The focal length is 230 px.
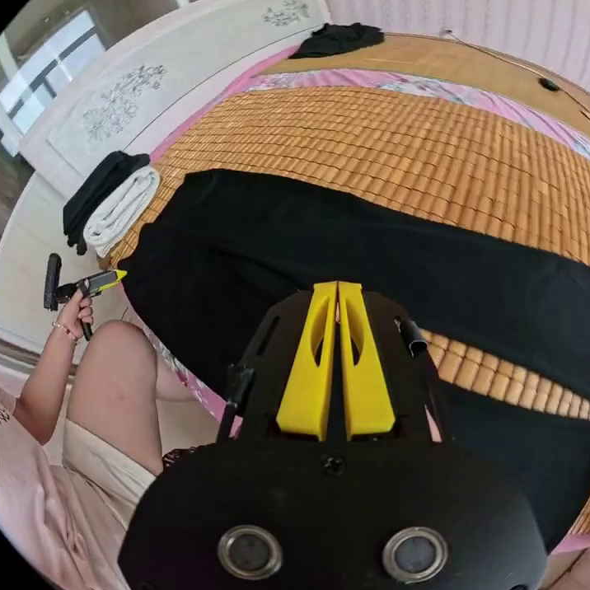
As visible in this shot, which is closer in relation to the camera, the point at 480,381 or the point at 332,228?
the point at 480,381

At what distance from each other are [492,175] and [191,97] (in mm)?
1188

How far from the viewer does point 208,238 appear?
0.433m

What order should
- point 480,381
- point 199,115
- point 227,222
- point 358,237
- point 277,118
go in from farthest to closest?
1. point 199,115
2. point 277,118
3. point 227,222
4. point 358,237
5. point 480,381

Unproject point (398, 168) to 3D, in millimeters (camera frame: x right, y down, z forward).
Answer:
(182, -233, 354)

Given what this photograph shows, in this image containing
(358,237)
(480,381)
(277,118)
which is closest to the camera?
(480,381)

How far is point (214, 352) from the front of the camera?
346mm

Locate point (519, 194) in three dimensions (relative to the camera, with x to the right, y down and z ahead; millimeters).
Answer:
(383, -175, 250)

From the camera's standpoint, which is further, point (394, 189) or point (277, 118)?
point (277, 118)

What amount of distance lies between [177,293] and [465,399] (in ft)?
1.584

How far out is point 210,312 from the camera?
1.219 feet

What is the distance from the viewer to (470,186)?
292 mm

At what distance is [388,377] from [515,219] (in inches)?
15.42

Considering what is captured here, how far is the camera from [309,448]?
0.049 m

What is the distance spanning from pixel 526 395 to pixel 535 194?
0.349 meters

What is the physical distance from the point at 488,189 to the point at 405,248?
208 millimetres

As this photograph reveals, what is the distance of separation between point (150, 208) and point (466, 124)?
0.864 metres

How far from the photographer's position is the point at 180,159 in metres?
0.650

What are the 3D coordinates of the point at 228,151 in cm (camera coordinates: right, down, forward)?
(-19.5, -38.4, 55.2)

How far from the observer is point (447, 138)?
339 millimetres

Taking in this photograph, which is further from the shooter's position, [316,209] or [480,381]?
[316,209]

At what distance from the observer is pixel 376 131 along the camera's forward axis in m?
0.408

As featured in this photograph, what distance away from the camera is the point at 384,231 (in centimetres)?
31.6
